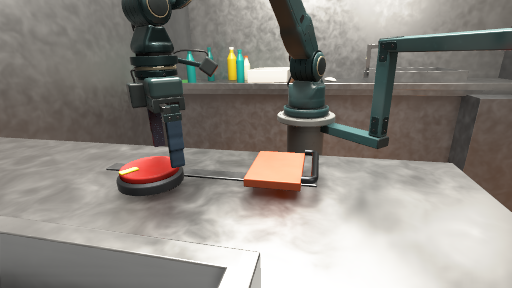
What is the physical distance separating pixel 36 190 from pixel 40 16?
1150mm

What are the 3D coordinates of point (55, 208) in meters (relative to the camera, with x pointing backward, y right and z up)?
(-0.405, -0.306, -0.099)

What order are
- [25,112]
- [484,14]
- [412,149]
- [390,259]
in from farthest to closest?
[484,14]
[412,149]
[25,112]
[390,259]

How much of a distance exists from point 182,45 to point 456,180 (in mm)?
2436

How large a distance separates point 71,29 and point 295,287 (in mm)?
1634

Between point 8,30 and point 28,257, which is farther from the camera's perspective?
point 8,30

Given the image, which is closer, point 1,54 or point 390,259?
point 390,259

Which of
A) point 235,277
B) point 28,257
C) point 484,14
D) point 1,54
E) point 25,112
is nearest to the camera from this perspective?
point 235,277

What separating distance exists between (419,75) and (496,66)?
2.936ft

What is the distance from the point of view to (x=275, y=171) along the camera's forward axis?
440 millimetres

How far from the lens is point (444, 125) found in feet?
5.858

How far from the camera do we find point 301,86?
0.776 meters

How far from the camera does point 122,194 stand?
1.449 feet

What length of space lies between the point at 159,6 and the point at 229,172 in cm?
29.3

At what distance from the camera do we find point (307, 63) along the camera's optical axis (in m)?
0.734

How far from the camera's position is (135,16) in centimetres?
37.1

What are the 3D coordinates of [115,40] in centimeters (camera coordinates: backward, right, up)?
(-164.3, -87.1, 64.1)

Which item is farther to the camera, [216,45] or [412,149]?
[216,45]

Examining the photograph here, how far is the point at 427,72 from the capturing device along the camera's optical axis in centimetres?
178.1

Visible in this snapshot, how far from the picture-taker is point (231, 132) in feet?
7.053

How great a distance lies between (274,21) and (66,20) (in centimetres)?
161.2

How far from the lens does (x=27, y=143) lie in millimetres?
726

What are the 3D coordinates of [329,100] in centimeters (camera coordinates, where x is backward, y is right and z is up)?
(-190.0, 52.7, 31.2)
